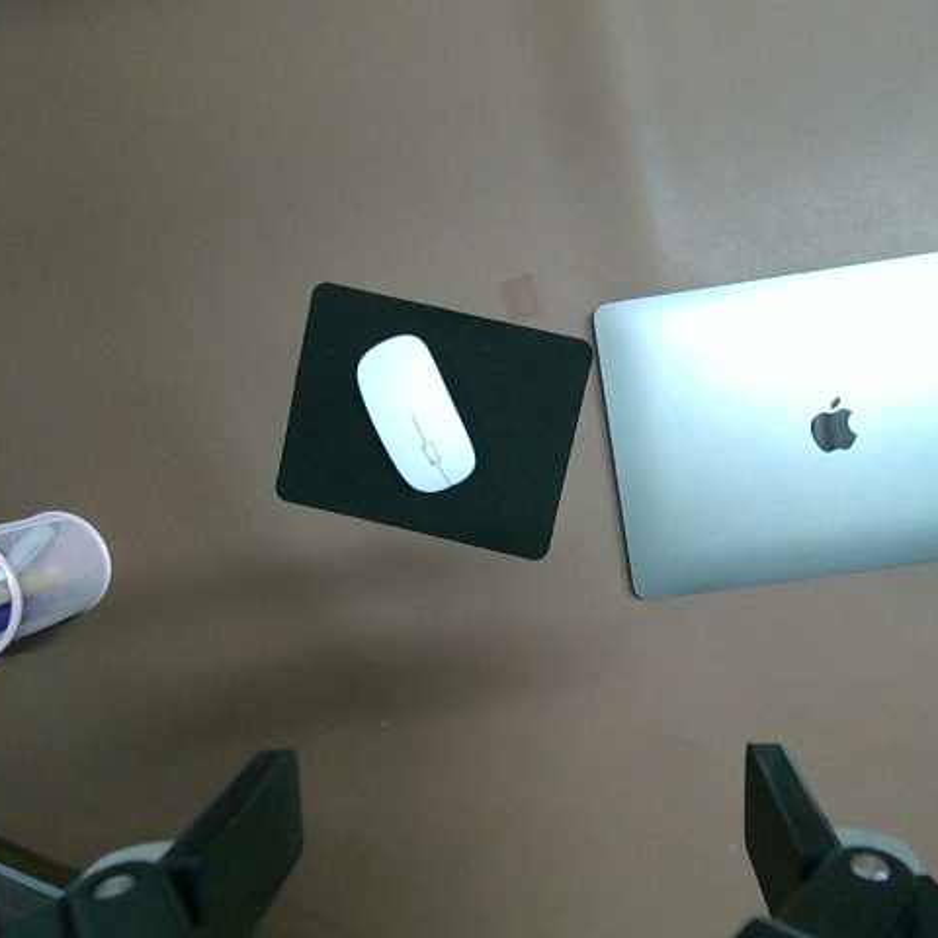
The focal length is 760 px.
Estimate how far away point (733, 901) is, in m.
0.569
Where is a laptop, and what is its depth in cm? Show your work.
Position in the image: (849, 419)
Edge pixels: (814, 272), (855, 570)
Apparent size = sqrt((855 - 814)^2 + (570 - 272)^2) = 301 px
Real size: about 20.9 cm
Distance from the camera = focal length * real size / apparent size = 760 * 20.9 / 301 = 52.8 cm
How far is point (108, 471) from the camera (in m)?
0.564
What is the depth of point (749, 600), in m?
0.545
